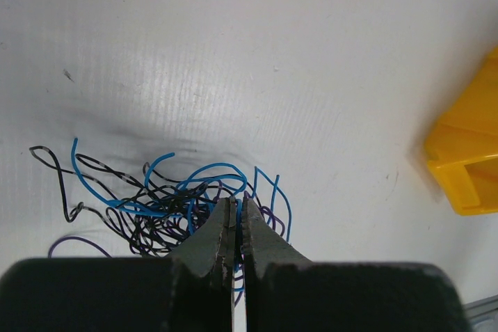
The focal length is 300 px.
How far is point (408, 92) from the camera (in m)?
0.29
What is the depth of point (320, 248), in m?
0.31
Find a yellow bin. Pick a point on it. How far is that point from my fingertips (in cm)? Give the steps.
Where the fingertips would meet: pixel (238, 202), depth ≈ 14.9 cm
Yellow bin: pixel (479, 145), depth ≈ 28.1 cm
Ahead = object depth − fingertip depth = 28.1 − 14.9 = 13.2 cm
Right of the fingertips ≈ 22.7 cm
Down from the fingertips ≈ -3.6 cm
Straight-line distance = √(ahead² + right² + down²) = √(13.2² + 22.7² + (-3.6)²) = 26.5 cm
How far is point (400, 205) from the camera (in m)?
0.35
